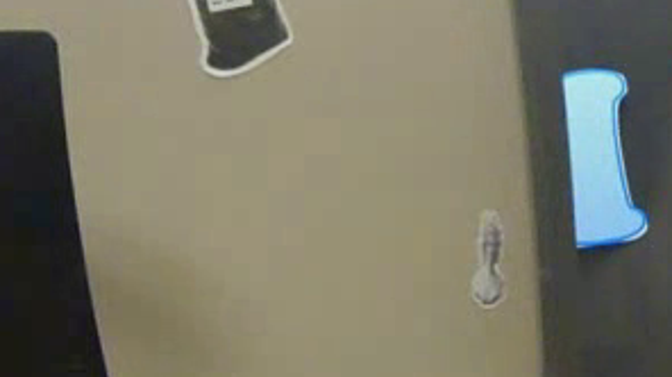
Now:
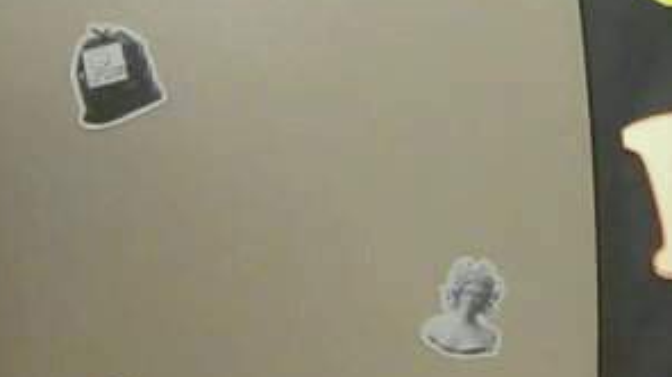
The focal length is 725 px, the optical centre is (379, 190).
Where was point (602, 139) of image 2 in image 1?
[542, 81]
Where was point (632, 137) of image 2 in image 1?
out of view
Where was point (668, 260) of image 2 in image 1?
out of view
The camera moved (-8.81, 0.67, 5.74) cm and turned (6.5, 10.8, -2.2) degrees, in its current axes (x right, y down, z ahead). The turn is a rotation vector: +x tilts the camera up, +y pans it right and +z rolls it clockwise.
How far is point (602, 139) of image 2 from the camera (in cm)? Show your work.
Same point in image 1: (542, 81)
Lens distortion: too large to triangulate
Estimated depth ≈ 32.6 cm
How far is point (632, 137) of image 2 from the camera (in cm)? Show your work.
Same point in image 1: out of view, so can't triangulate
Estimated depth ≈ 106.0 cm
